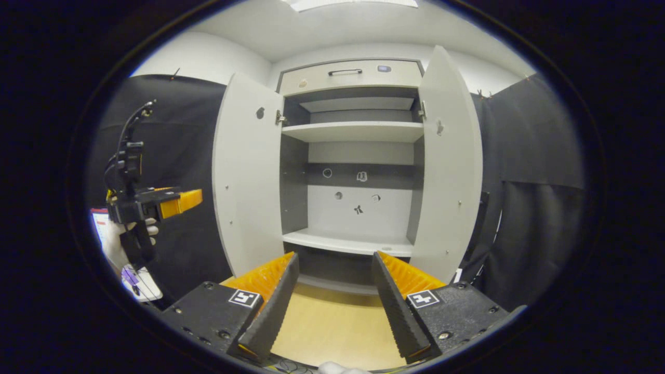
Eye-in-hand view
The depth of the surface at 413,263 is 16.7 in.
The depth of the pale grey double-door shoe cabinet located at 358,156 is 30.2 in.
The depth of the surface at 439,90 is 8.8 in.
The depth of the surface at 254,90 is 15.2 in.
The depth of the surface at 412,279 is 3.5 in.
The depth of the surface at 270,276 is 3.9 in.
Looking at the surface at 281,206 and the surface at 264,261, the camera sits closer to the surface at 264,261.
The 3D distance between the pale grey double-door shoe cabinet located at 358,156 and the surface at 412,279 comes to 28.6 in.
